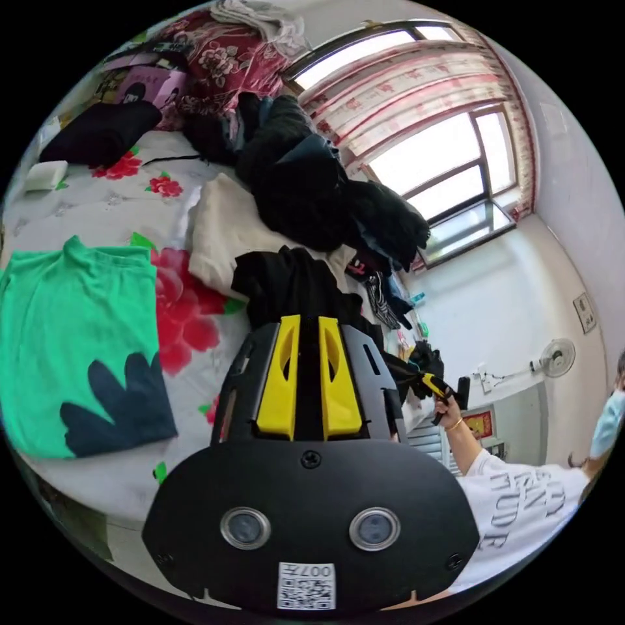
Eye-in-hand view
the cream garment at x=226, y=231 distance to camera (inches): 12.6
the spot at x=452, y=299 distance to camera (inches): 78.6
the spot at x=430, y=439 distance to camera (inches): 61.2
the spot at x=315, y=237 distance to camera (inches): 20.6
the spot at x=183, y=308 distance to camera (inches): 9.8
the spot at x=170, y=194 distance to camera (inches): 10.7
